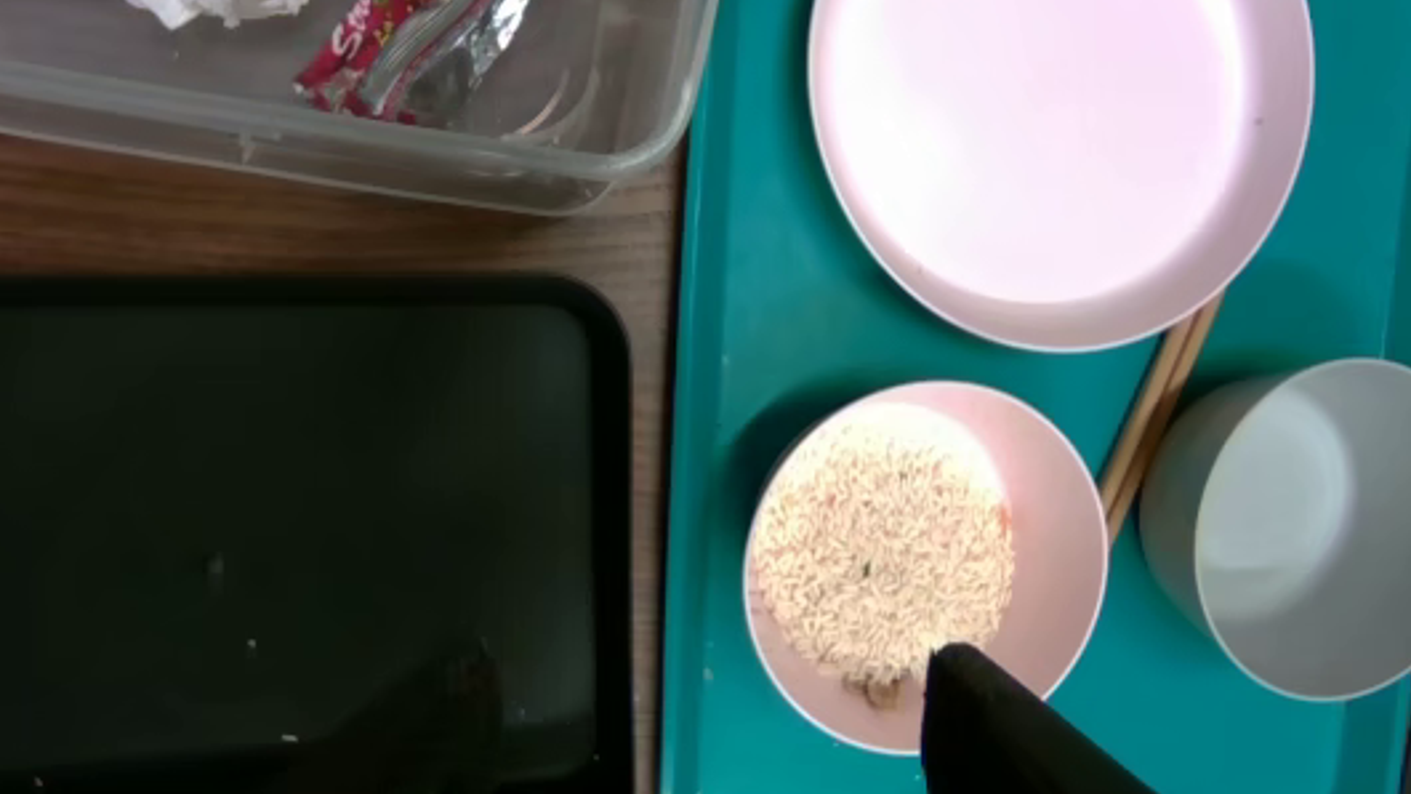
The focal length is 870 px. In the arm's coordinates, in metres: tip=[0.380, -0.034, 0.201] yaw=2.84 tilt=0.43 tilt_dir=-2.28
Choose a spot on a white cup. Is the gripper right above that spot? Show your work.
White cup: at (1313, 502)
Where the gripper would land: (609, 435)
Gap right in the image ≈ 0.279 m
Gap up in the image ≈ -0.033 m
Image right, in the arm's axes = (cos(yaw), sin(yaw)) = (cos(2.84), sin(2.84)) = (-0.955, 0.297)
Image up, in the arm's axes = (-sin(yaw), cos(yaw)) = (-0.297, -0.955)
Move = gap right * image right + gap up * image up = 0.279 * (-0.955, 0.297) + (-0.033) * (-0.297, -0.955) = (-0.257, 0.114) m
New position = tip + move = (0.380, -0.034) + (-0.257, 0.114) = (0.123, 0.080) m
Length of the move = sqrt((-0.257)^2 + 0.114^2) = 0.281 m
Lined up (within 0.02 m)? 0.281 >= 0.02, so no
